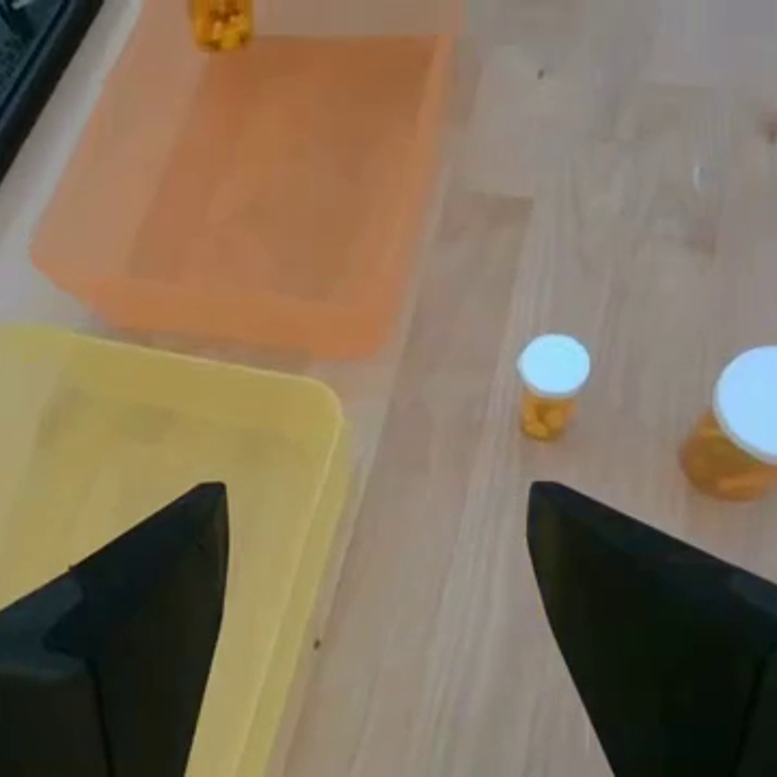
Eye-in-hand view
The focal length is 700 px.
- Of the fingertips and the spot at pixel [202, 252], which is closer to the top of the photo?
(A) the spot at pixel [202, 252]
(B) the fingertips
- A
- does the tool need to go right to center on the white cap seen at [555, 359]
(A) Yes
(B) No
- A
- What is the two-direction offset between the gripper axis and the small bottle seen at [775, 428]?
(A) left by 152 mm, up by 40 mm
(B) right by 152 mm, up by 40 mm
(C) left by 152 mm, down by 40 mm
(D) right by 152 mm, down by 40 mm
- D
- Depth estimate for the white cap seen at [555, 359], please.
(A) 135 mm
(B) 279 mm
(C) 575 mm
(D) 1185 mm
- B
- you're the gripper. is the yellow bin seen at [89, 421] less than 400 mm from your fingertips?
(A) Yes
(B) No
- A
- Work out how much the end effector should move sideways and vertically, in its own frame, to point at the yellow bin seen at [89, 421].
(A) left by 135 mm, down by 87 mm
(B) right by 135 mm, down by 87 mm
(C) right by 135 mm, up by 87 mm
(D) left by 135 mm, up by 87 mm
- A
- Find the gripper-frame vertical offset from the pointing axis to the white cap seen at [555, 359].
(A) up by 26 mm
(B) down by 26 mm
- B
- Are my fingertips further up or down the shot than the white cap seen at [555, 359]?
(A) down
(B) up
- A
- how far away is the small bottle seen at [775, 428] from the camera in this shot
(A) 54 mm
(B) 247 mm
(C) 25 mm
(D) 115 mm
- B
